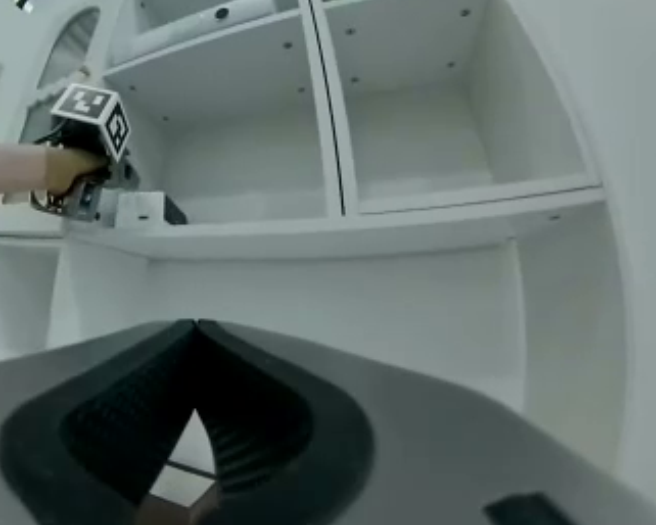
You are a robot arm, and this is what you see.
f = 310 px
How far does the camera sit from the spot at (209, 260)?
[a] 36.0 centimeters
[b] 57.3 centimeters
[b] 57.3 centimeters

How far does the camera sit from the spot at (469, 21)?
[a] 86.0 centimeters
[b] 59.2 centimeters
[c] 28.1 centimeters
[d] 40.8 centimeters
[d] 40.8 centimeters

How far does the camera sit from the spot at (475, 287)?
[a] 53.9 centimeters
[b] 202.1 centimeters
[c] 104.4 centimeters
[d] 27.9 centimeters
[a] 53.9 centimeters

